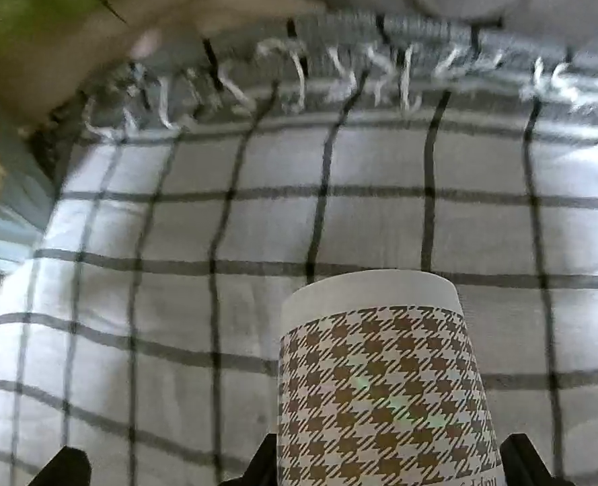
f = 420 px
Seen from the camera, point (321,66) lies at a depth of 26.9 cm.
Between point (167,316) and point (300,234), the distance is 9.3 cm.
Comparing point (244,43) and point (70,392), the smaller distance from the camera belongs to point (70,392).
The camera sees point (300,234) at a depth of 23.8 cm.
